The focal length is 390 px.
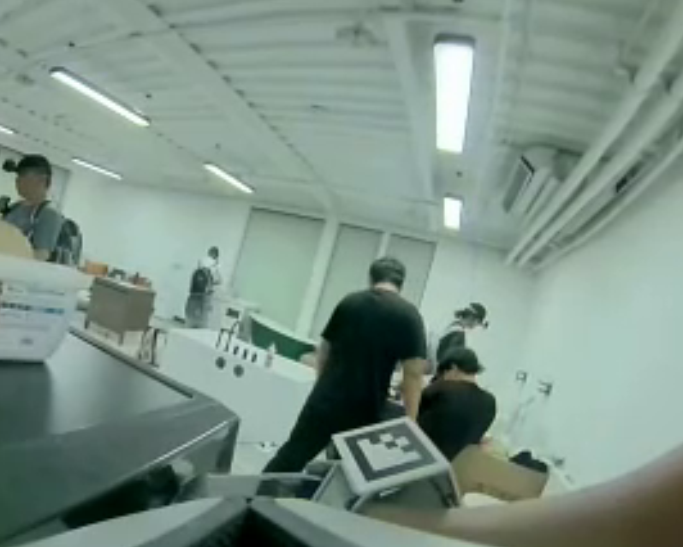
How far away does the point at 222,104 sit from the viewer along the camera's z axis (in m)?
3.402

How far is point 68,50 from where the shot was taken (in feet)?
9.055

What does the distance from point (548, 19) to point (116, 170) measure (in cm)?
463.7

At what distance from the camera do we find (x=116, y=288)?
161.91 inches

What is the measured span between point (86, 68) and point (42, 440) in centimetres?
431.2

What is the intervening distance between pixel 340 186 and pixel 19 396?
4619 millimetres

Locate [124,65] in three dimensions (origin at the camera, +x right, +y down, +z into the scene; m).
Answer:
(-1.921, -2.040, 3.069)

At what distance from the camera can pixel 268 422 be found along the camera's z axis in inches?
117.53

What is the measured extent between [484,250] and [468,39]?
133.21 inches

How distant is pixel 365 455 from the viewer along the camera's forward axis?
260 mm

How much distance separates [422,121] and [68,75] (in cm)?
295.1

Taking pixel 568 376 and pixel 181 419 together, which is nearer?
pixel 181 419

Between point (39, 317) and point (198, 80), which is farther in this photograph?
point (198, 80)

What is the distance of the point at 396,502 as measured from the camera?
235 millimetres

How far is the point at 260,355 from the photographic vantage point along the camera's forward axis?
10.669 feet

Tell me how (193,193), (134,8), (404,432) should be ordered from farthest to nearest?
(193,193)
(134,8)
(404,432)

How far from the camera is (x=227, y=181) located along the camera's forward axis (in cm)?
463.3

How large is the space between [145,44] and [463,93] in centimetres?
226.5

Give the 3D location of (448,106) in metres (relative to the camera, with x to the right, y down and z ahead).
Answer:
(0.645, -0.972, 2.263)

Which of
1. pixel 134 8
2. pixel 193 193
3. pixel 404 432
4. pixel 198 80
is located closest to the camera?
pixel 404 432

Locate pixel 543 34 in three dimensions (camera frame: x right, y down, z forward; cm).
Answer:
(110.9, -125.0, 189.5)

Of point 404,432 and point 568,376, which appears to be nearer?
point 404,432

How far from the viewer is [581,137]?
2724 millimetres
